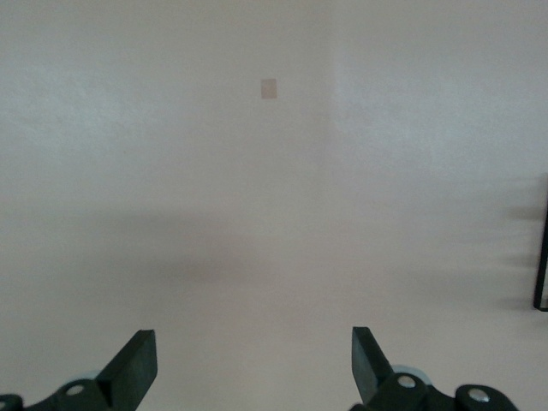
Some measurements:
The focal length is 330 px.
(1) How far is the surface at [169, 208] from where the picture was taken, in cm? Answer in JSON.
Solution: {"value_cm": 54}
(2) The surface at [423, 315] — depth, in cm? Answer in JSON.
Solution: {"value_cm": 55}
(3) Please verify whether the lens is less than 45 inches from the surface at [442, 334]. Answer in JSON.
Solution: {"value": true}
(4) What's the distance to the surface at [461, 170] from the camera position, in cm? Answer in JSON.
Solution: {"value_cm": 52}
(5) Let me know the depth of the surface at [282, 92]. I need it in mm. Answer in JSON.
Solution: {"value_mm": 510}
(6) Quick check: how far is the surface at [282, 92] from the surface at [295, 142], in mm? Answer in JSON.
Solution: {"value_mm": 79}
